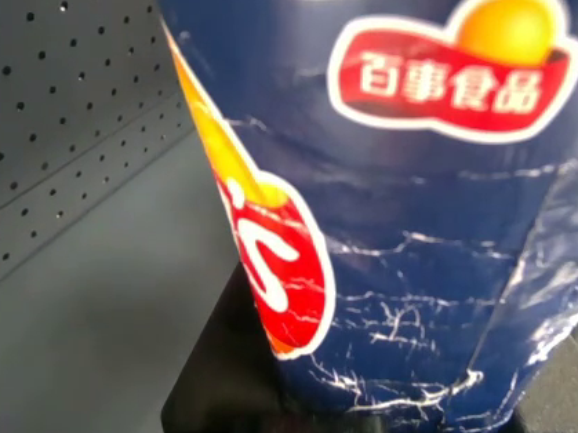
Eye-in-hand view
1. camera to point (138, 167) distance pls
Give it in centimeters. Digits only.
39.7
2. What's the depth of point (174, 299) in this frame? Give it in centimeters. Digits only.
33.7
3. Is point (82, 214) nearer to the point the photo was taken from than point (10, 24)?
Nope.
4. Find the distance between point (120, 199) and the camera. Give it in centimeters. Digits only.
38.9
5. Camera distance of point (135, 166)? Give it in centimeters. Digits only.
39.2
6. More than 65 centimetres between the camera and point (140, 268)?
Nope.
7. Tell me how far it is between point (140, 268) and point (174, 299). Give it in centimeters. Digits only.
3.8
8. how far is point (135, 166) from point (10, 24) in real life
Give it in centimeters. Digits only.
15.1
